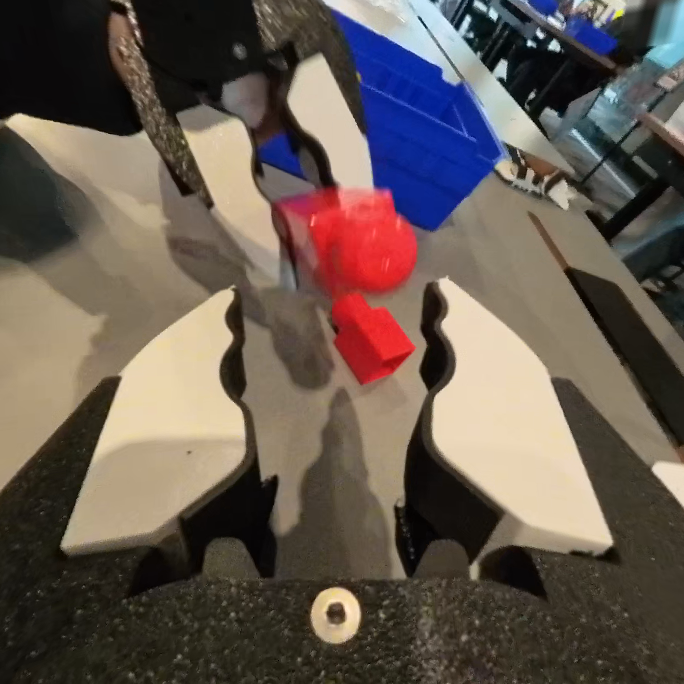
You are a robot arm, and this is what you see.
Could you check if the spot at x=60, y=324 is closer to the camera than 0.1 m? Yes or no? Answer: no
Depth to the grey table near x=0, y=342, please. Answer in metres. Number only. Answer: 0.198
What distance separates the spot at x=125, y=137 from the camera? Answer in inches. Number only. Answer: 13.0
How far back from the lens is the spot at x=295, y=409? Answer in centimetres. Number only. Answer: 24.6
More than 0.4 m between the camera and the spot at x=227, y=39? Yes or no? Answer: no
